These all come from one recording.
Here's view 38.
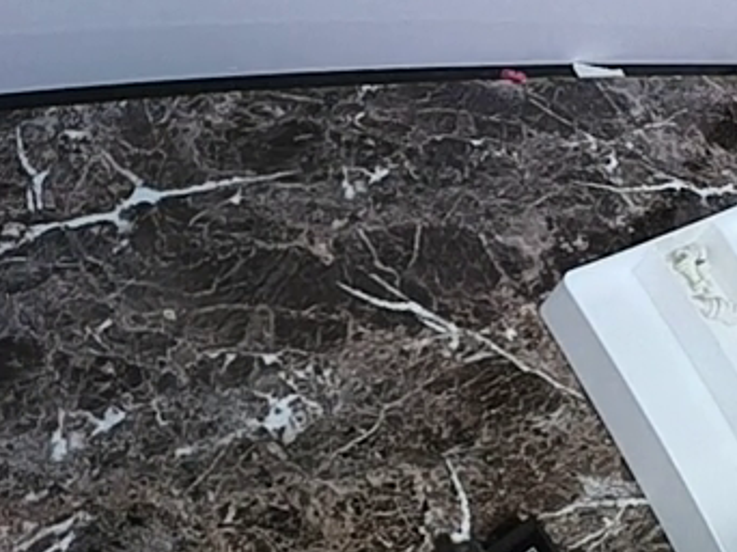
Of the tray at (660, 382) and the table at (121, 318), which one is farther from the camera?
the tray
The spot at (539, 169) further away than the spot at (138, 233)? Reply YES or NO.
YES
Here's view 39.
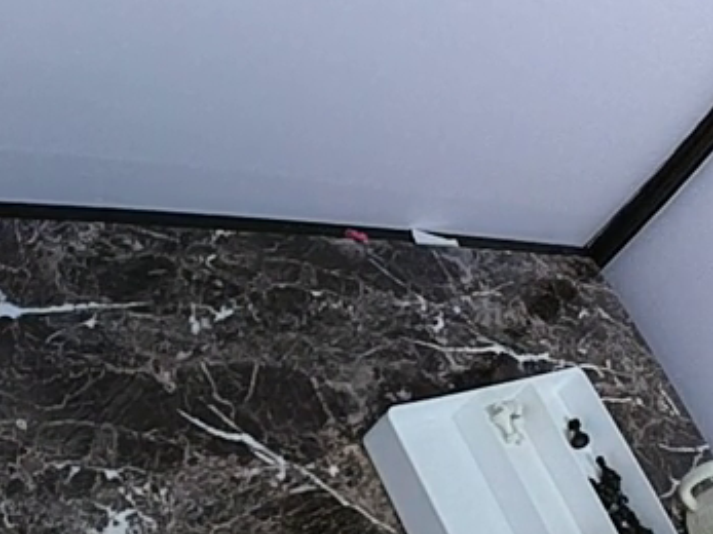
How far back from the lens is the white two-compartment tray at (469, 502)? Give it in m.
0.513 m
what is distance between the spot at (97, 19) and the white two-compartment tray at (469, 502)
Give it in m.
0.435 m
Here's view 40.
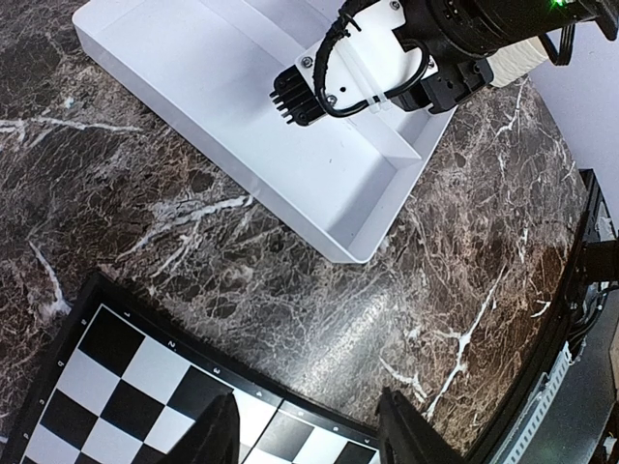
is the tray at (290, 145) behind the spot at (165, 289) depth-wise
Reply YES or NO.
YES
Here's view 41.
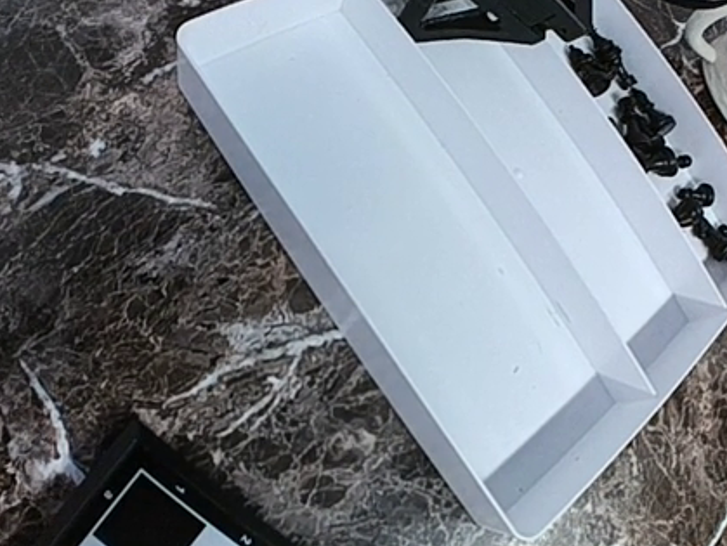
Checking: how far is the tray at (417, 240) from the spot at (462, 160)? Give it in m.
0.049 m
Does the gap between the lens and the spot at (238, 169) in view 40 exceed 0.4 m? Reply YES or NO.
NO
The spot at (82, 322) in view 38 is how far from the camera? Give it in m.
0.383 m
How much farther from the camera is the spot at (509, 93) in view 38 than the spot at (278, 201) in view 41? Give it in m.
0.364 m
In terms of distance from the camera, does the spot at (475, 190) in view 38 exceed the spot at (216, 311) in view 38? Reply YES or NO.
YES
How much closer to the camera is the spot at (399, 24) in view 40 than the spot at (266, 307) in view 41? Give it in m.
0.096 m
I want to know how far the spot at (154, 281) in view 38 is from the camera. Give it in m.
0.410 m
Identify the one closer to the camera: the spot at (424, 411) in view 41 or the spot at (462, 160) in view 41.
the spot at (424, 411) in view 41
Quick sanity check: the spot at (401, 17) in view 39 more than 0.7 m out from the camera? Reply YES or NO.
NO
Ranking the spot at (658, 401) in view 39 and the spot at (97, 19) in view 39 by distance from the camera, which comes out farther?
the spot at (658, 401) in view 39
